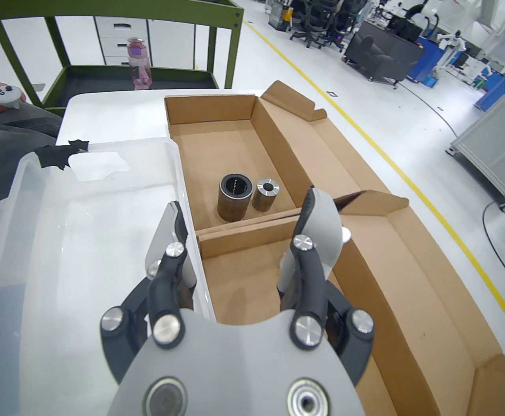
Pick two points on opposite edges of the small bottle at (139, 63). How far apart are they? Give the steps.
Physical span ~ 7.1 cm
Opposite edges: (129, 65), (148, 62)
Span in the image = sqrt((148 - 129)**2 + (65 - 62)**2) = 19 px
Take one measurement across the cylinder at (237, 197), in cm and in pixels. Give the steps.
Physical span ~ 4.8 cm
Opposite edges: (218, 194), (249, 200)
Span in the image = sqrt((249 - 218)**2 + (200 - 194)**2) = 32 px
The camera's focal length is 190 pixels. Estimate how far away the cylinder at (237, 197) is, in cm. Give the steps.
Depth = focal length * physical span / span in the image = 190 * 4.8 / 32 = 28.5 cm
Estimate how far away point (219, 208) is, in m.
0.317
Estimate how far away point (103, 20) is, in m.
1.236
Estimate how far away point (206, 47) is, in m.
2.254
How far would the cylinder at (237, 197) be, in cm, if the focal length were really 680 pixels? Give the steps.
Depth = focal length * physical span / span in the image = 680 * 4.8 / 32 = 102.0 cm
